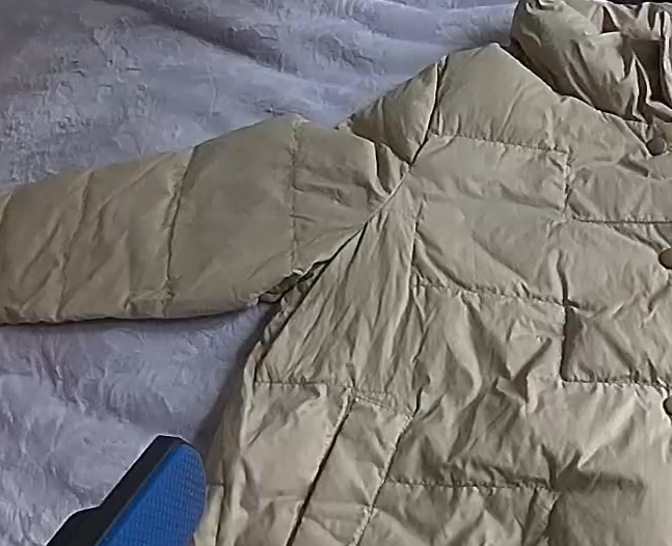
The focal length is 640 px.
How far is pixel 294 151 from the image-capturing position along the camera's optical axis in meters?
0.47

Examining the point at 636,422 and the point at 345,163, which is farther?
the point at 345,163

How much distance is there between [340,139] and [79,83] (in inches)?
13.35

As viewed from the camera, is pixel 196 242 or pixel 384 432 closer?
pixel 384 432

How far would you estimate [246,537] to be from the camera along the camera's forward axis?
0.34m

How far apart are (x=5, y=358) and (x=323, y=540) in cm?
29.7

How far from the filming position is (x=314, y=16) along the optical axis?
0.60 meters

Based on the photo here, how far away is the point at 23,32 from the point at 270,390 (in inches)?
24.86

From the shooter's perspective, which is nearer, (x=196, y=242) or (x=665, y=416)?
(x=665, y=416)

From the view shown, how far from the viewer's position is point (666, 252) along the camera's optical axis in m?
0.37

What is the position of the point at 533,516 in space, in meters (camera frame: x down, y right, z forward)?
(0.126, 0.096, 0.301)

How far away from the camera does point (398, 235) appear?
1.363 ft

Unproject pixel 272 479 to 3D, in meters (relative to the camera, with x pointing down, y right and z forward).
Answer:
(0.113, -0.038, 0.344)

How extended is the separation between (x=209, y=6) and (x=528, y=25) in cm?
34.9

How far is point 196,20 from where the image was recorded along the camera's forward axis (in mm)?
631

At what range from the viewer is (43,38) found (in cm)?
70.1

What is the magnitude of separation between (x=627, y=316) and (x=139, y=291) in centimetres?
32.7

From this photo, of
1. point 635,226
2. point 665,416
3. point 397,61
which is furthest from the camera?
point 397,61

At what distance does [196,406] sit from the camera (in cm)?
40.7

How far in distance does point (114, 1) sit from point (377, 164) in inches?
18.52

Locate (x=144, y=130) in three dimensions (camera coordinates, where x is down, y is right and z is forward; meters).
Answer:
(-0.126, -0.177, 0.557)

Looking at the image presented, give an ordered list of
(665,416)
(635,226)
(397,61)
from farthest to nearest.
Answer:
(397,61) → (635,226) → (665,416)

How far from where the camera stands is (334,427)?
0.36 m
